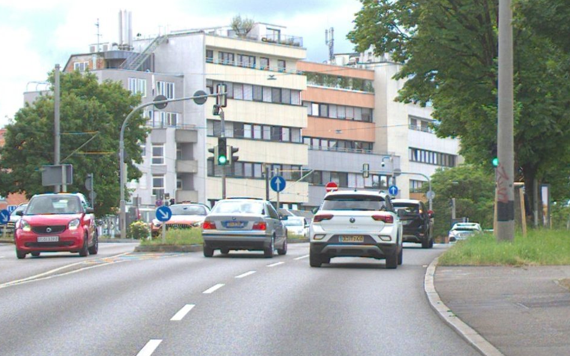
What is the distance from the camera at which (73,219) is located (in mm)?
49172

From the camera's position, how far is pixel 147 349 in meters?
18.9

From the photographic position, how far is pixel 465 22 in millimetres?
55883

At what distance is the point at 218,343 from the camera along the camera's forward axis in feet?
65.1

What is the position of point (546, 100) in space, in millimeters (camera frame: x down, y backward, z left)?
(-2029, -54303, -6939)

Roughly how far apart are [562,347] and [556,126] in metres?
36.6

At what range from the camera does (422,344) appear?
19.7 m

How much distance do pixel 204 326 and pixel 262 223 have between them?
24.9 meters

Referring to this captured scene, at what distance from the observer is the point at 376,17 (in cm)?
5617

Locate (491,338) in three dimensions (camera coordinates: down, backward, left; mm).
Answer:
(1557, -19925, -2007)

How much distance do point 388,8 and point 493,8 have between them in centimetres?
321

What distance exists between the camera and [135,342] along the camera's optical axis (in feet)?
64.4

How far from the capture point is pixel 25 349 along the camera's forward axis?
18795 millimetres

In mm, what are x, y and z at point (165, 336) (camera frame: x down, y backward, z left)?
(1567, -20470, 1193)

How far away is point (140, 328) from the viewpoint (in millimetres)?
21572
